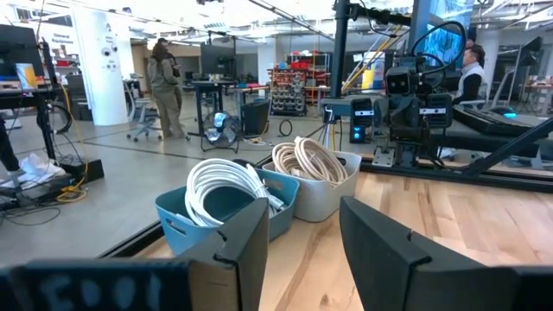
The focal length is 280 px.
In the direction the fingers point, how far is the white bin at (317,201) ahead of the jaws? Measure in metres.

0.290 metres

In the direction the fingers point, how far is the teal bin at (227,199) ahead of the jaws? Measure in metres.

0.315 metres

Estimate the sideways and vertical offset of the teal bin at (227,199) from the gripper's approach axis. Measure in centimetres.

9.6 centimetres to the left, 16.7 centimetres down

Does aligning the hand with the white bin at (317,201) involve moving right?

yep

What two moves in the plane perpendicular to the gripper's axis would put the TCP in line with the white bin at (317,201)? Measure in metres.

0.048 metres to the right, 0.156 metres down

